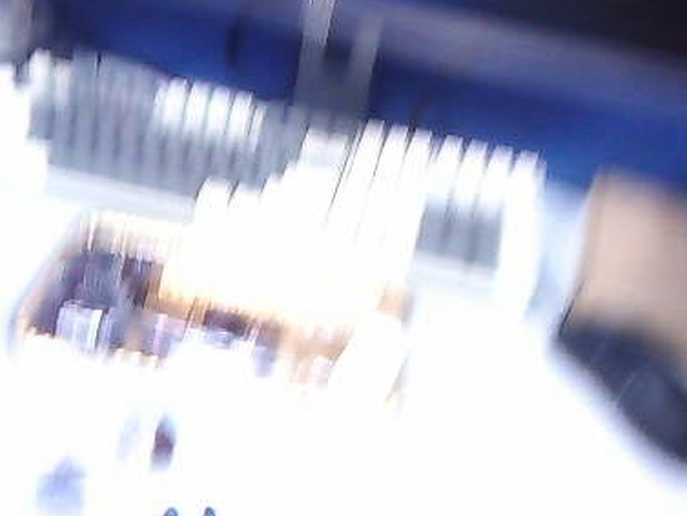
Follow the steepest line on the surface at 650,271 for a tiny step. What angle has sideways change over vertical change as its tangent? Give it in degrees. 89 degrees
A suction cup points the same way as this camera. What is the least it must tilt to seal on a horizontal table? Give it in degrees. 53 degrees
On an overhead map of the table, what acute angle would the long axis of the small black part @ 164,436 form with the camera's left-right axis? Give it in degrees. 89 degrees
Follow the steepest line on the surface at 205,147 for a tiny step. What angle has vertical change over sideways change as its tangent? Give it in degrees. 11 degrees
